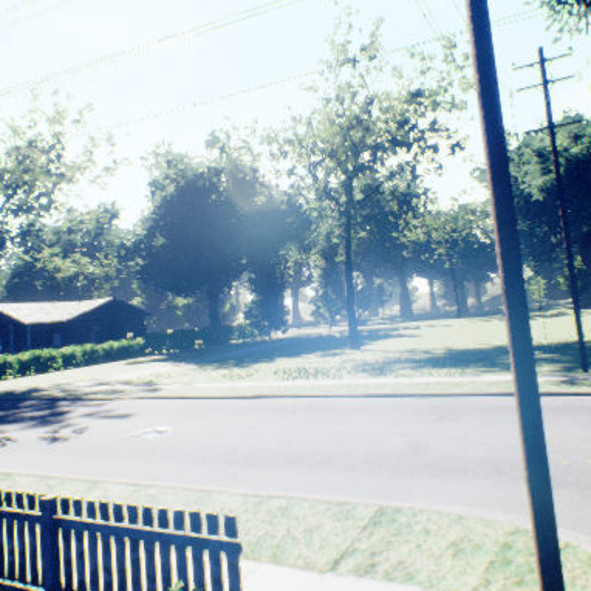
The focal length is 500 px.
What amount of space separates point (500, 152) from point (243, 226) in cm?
5527

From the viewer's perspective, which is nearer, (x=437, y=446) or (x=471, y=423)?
(x=437, y=446)

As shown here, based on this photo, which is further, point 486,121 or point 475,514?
point 475,514

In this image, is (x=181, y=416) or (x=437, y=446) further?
(x=181, y=416)

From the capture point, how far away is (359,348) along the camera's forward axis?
36.2m

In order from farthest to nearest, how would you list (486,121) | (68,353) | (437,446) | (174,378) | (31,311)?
(31,311) > (68,353) > (174,378) > (437,446) > (486,121)

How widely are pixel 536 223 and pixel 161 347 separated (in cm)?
5696

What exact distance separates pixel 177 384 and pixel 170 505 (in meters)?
16.8

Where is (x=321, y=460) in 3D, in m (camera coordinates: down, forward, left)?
(3.34, 10.31, -0.53)

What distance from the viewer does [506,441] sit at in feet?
33.5

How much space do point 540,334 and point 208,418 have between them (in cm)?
2649

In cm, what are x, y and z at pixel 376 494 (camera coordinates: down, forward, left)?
(321, 821, -133)

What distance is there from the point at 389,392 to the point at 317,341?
34016 mm

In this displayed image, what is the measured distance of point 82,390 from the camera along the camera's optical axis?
85.1 ft

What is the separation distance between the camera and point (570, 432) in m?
10.4

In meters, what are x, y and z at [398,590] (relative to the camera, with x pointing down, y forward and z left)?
(3.02, 5.25, -1.06)

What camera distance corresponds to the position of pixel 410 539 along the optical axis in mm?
6312

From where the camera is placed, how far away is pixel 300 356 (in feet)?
114

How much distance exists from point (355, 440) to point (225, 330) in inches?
2124

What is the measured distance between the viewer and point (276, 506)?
782cm

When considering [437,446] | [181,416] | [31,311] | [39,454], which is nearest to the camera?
[437,446]

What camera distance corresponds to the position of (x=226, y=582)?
5.78 meters

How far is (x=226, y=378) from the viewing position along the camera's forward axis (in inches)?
1030
